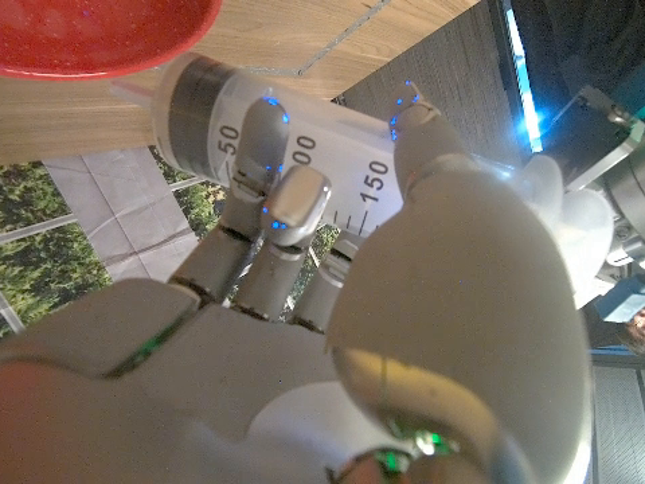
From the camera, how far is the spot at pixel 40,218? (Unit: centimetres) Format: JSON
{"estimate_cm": 48.2}

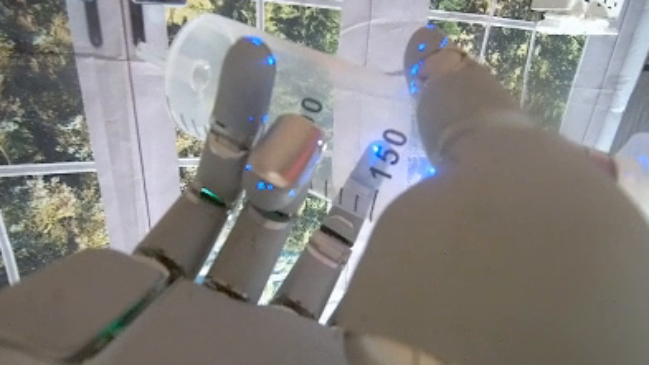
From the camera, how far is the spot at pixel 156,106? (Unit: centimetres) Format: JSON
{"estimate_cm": 46.6}

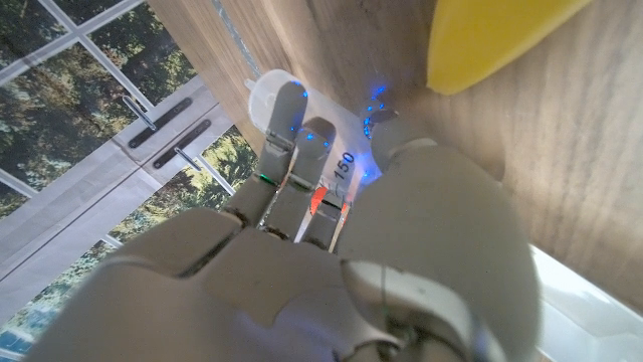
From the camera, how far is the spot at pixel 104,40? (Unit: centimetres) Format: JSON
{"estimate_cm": 34.3}

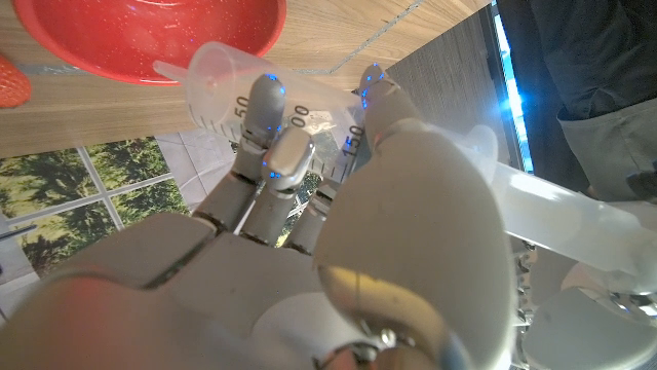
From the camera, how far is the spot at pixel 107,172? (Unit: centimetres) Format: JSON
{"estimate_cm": 44.1}

